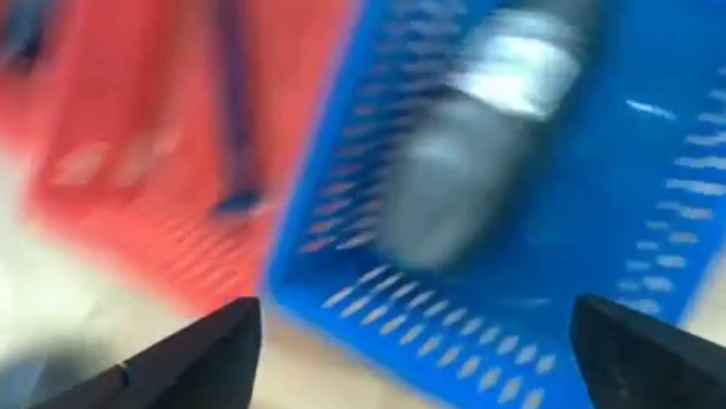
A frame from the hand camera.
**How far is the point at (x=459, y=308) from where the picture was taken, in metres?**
0.189 m

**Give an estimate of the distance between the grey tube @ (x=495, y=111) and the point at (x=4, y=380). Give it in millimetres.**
269 mm

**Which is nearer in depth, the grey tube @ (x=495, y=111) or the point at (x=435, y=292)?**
the grey tube @ (x=495, y=111)

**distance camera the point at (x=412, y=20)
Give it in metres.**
0.181 m

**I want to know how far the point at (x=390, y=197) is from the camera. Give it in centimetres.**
17.3 cm

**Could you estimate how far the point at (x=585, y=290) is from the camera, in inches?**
7.2 in

